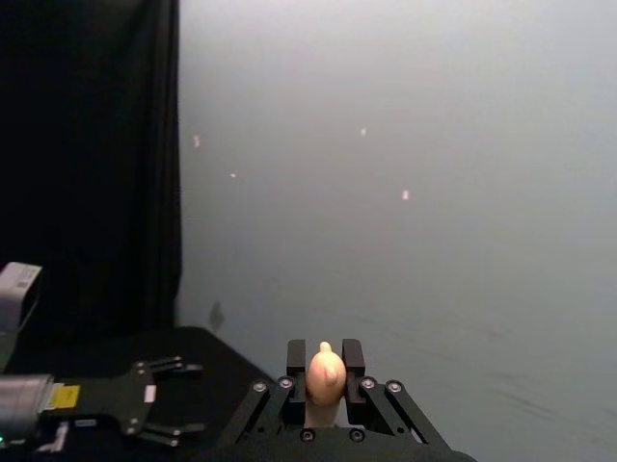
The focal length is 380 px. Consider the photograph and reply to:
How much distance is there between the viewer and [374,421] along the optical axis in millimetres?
130

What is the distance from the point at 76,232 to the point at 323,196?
642 millimetres

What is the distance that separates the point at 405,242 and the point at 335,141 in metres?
0.192

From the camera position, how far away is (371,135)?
0.516m

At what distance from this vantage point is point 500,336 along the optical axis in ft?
1.297

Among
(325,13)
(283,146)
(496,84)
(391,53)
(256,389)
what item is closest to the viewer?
(256,389)

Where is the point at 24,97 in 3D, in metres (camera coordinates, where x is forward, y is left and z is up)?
(0.802, 0.601, 0.286)

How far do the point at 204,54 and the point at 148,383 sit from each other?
2.448ft

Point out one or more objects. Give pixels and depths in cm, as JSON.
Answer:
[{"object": "black curtain", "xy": [87, 164], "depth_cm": 88.9}]

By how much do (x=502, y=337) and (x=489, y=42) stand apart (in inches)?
12.19

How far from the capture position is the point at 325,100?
58.2 cm

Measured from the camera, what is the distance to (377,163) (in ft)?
1.676

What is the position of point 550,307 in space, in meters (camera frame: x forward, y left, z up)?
(0.360, -0.234, -0.073)

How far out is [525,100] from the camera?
1.213ft

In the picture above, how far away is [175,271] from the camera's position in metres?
1.002

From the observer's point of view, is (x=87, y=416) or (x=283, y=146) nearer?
(x=87, y=416)

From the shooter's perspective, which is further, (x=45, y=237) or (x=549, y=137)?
(x=45, y=237)

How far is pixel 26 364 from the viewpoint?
0.718 meters
